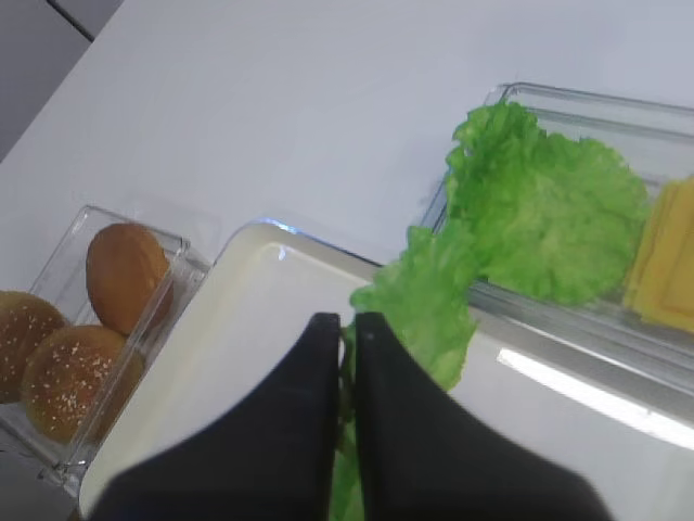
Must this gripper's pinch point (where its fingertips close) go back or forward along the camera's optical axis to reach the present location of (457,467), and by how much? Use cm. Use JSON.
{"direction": "back", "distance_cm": 6.4}

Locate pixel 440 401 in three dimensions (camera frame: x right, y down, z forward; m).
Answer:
(0.014, 0.023, 0.079)

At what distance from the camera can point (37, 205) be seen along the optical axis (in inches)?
23.20

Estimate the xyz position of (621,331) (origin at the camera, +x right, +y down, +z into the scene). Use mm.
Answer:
(145, 46, 284)

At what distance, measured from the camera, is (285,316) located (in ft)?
1.332

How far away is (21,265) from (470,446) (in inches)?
23.96

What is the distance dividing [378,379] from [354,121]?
0.402 m

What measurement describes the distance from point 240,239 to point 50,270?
0.180m

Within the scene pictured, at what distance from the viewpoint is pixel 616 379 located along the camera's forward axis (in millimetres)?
293

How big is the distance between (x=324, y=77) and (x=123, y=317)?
10.97 inches

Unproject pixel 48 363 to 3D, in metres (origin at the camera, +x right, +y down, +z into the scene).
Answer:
(-0.231, 0.091, 0.408)

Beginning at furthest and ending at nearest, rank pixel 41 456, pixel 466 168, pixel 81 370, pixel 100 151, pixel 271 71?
pixel 100 151 → pixel 271 71 → pixel 81 370 → pixel 41 456 → pixel 466 168

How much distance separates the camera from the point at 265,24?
57.3cm

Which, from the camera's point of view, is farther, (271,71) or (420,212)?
(271,71)

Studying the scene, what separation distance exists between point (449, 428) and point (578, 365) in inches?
10.47

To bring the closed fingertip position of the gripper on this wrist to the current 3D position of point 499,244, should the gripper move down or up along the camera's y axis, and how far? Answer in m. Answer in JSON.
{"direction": "up", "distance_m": 0.025}

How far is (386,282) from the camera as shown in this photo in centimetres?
13.1

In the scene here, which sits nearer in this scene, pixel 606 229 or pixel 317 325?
pixel 317 325

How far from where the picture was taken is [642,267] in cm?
29.1

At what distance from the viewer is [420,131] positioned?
0.434 meters

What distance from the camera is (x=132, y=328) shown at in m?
0.416

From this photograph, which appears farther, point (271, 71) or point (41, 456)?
point (271, 71)

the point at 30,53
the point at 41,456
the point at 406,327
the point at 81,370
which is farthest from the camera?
the point at 30,53

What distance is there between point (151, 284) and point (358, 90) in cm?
24.4

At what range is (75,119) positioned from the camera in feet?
2.075

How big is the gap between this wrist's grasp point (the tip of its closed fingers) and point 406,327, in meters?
0.019

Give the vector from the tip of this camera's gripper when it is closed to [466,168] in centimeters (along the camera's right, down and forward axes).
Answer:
(6.5, -6.7, 16.9)
